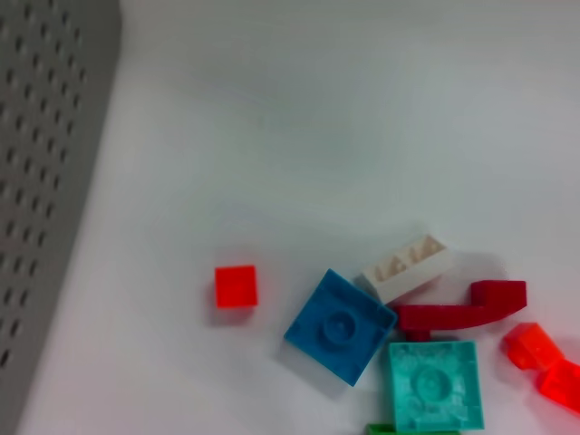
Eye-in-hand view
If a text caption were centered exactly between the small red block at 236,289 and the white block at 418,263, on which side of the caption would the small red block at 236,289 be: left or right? Left.
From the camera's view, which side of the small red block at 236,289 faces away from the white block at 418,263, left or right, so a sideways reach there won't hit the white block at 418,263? Left.
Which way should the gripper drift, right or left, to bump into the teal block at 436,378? Right.
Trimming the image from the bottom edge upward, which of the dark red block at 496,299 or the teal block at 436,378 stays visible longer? The dark red block.
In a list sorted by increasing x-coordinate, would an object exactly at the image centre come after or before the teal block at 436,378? Before.
